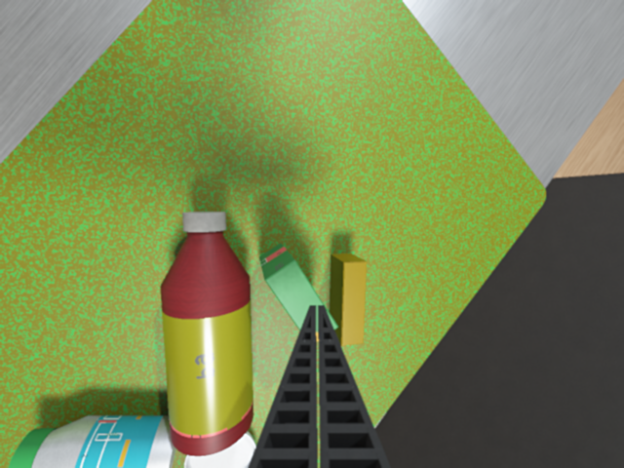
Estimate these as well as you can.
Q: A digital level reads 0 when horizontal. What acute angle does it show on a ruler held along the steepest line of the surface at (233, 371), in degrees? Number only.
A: 35
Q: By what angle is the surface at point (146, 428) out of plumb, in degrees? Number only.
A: 9
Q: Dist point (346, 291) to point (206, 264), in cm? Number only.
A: 11.6
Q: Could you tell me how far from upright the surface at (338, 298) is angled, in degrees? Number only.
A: 2
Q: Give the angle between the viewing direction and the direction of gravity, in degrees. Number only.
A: 16
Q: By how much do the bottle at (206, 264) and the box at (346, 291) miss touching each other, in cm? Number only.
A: 7.7
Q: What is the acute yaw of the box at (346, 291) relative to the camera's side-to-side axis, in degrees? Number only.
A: 89
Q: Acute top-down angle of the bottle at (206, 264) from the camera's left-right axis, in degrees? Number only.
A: 90
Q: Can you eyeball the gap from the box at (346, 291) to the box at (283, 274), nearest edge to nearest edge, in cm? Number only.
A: 1.7
